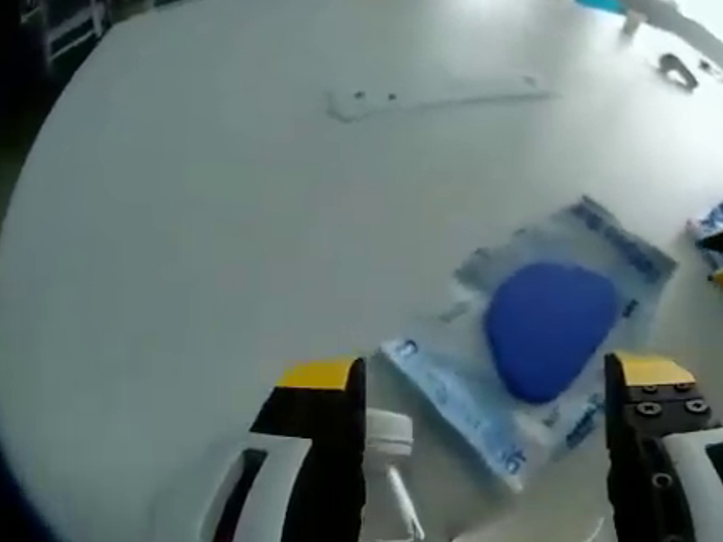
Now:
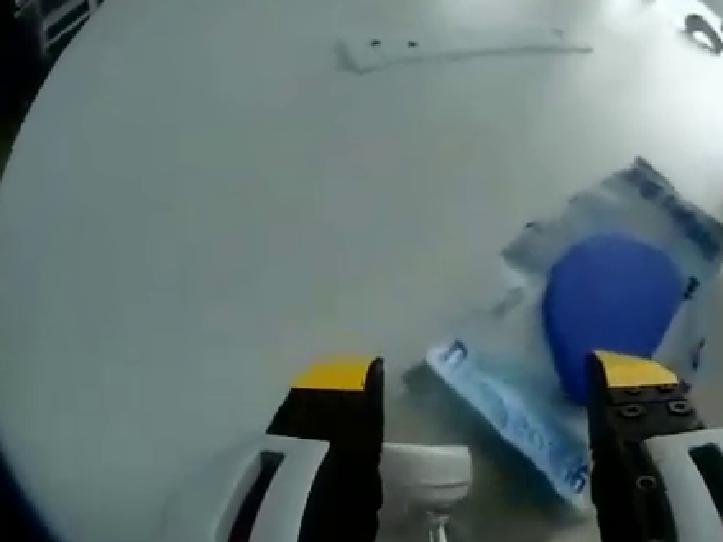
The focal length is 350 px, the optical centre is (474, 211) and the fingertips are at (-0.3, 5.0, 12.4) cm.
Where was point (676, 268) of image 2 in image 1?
[615, 291]
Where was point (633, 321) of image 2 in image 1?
[568, 335]
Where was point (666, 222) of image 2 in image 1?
[610, 251]
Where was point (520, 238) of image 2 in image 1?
[469, 262]
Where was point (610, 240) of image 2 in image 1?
[550, 266]
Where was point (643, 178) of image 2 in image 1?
[588, 212]
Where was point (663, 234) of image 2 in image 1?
[607, 261]
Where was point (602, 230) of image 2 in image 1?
[544, 257]
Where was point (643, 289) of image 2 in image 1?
[579, 309]
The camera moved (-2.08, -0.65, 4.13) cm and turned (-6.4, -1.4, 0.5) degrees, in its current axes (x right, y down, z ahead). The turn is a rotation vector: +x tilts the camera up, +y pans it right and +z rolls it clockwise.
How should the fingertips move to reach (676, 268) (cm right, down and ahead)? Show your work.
Match in image 1: (615, 291)
Lens distortion: too large to triangulate
Estimated depth ≈ 20.1 cm
Right of the camera ≈ 13.3 cm
Down from the camera ≈ 3.7 cm
Offset = (right, down, depth) − fingertips = (13.3, 3.7, 20.1) − (-0.3, 5.0, 12.4) = (13.6, -1.3, 7.7) cm
Would closing now pinch that exact spot? no
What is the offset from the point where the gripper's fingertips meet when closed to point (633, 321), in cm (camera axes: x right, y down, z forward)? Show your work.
Match in image 1: (568, 335)
Lens distortion: too large to triangulate
Estimated depth ≈ 16.8 cm
Right of the camera ≈ 8.6 cm
Down from the camera ≈ 5.9 cm
Offset = (right, down, depth) − fingertips = (8.6, 5.9, 16.8) − (-0.3, 5.0, 12.4) = (8.9, 0.9, 4.4) cm
Would closing now pinch that exact spot? no
